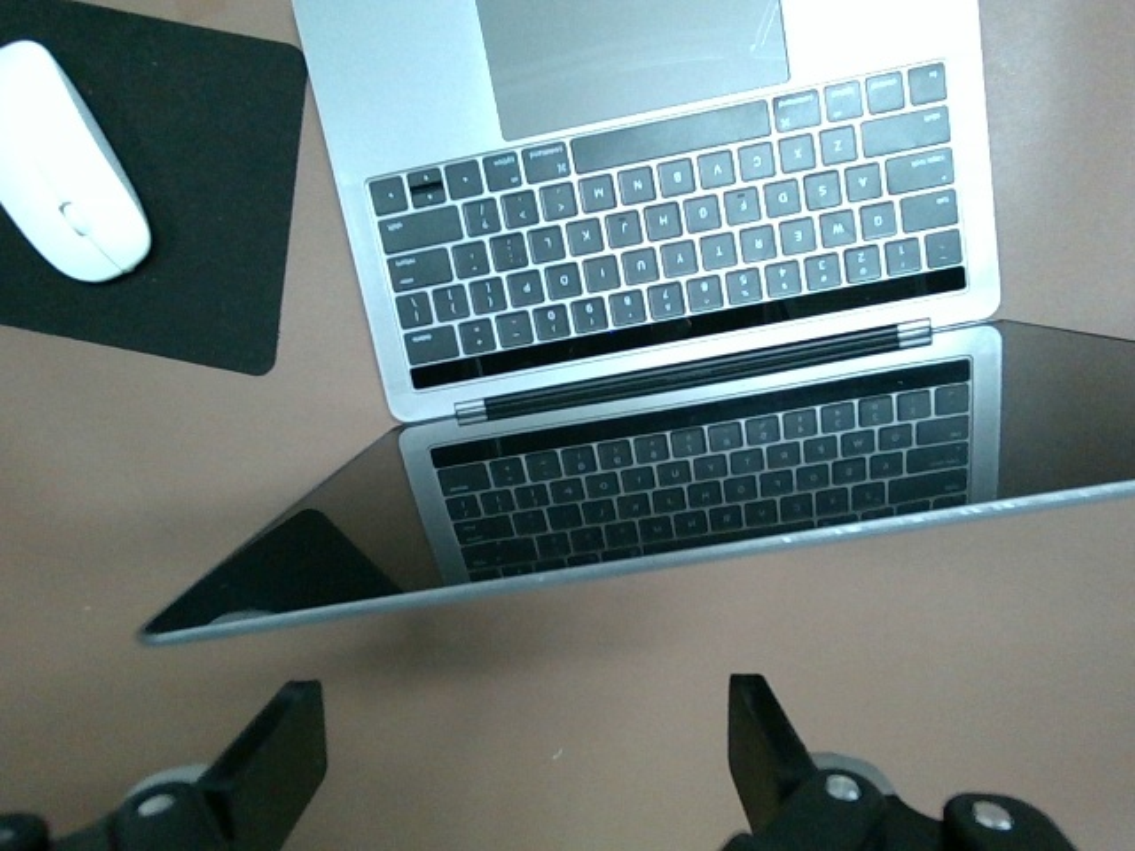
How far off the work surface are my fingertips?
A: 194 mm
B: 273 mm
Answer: A
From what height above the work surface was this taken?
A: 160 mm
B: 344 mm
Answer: B
